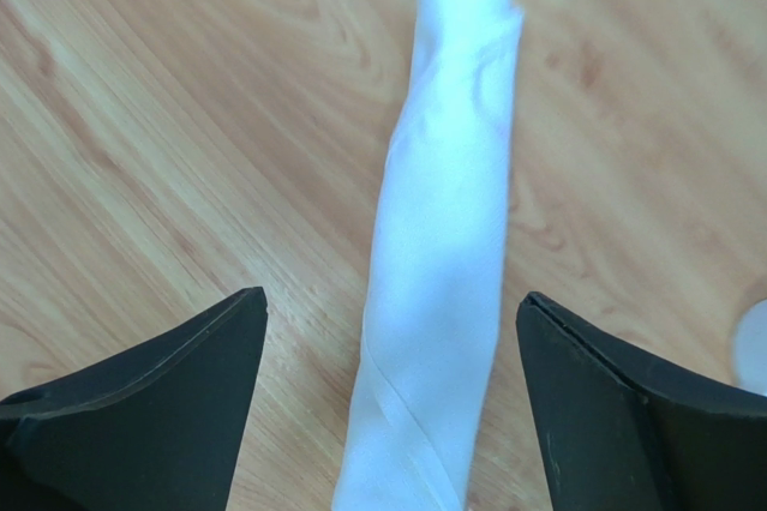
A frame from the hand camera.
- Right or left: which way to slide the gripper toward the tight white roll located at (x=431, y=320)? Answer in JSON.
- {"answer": "right"}
